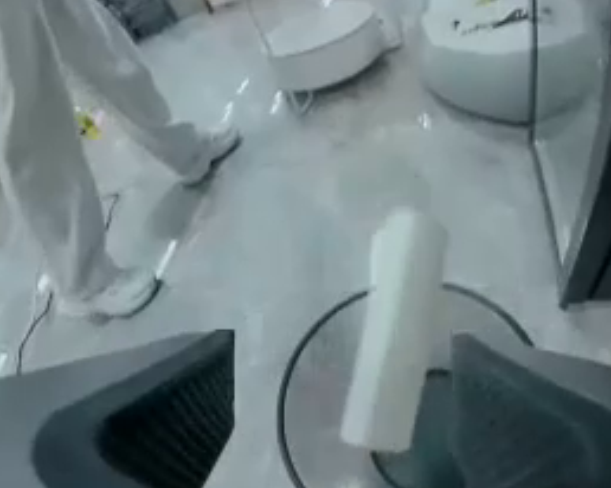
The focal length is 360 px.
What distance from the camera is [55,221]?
2.326 ft

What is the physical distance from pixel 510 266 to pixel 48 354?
1.164 meters

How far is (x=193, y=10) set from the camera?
3.075 meters

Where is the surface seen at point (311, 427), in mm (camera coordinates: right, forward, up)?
(6, 574, -299)

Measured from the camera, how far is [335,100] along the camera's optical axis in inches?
42.72

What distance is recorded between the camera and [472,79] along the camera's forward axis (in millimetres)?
706

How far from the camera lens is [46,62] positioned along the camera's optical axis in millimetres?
556

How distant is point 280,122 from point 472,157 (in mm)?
651

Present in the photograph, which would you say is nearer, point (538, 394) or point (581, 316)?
point (538, 394)

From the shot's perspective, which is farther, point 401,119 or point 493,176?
point 401,119

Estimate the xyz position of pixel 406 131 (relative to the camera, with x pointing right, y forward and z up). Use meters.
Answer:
(0.258, 0.862, 0.285)

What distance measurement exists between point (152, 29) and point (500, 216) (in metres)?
4.022

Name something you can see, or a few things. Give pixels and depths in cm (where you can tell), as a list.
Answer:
- white tube (394, 325)
- trash bin (292, 451): 56.3 cm

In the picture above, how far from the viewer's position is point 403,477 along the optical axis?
0.471m

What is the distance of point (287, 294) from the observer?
0.732m

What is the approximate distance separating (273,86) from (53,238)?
0.963 meters

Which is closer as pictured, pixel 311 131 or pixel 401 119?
pixel 401 119

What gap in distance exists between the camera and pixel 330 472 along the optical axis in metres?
0.523
